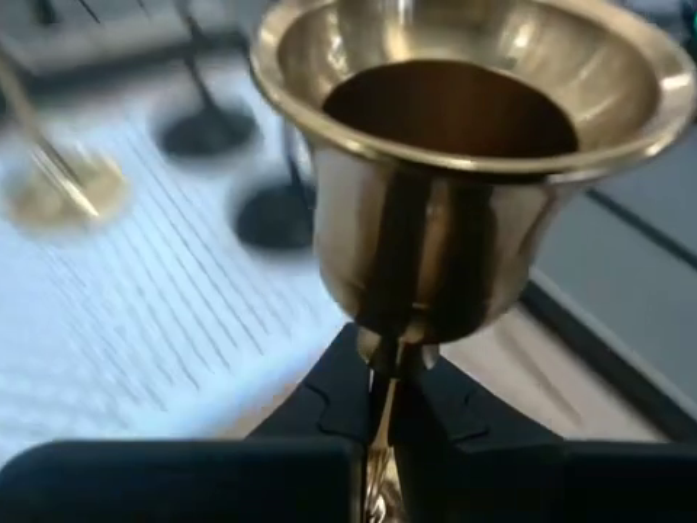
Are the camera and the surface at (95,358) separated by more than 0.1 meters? yep
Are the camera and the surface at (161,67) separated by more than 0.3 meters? yep
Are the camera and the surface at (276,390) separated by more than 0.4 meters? nope
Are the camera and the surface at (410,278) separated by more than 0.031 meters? yep
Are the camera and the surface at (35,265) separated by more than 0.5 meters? nope
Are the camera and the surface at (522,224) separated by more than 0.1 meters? nope
